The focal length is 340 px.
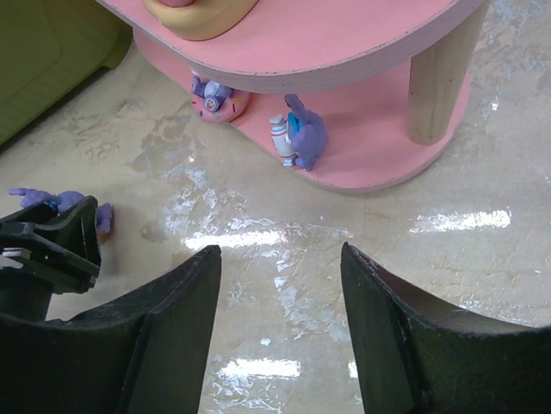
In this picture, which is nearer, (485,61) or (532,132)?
(532,132)

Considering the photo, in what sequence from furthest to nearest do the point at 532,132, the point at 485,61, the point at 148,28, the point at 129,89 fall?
the point at 129,89
the point at 485,61
the point at 532,132
the point at 148,28

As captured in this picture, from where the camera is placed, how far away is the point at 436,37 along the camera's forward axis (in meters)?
0.122

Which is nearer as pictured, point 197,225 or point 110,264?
point 197,225

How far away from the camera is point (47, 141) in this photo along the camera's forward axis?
17.52 inches

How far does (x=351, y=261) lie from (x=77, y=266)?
264mm

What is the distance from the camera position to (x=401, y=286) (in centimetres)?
9.6

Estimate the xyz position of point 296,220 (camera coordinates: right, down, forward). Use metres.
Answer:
(0.013, 0.007, 0.316)

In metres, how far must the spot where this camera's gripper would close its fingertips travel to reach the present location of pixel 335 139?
0.168

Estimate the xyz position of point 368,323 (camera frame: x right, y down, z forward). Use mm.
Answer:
(26, 33, 102)

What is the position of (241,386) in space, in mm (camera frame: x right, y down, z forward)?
(-37, 156, 302)

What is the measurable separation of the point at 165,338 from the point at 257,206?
254mm

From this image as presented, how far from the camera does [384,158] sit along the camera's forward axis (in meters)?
0.273

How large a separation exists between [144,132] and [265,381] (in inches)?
11.84

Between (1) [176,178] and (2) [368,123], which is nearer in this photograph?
(2) [368,123]

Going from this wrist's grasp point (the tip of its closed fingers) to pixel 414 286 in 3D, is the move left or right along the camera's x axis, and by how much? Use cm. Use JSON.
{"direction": "right", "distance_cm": 3.9}

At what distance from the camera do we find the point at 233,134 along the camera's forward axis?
35.6 centimetres

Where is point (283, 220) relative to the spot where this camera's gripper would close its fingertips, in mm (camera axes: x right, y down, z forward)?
(3, -10, 171)

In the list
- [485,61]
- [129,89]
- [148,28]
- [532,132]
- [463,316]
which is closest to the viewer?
[463,316]

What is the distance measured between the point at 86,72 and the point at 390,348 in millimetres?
471

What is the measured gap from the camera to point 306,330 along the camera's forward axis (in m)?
0.294

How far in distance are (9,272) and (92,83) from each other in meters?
0.296

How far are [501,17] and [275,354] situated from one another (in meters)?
0.357

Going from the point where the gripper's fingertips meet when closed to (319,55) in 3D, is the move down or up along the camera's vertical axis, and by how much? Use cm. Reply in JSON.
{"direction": "up", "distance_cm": 7.4}

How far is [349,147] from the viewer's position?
28.3cm

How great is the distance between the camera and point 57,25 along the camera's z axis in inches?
13.74

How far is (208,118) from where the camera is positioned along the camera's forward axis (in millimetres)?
314
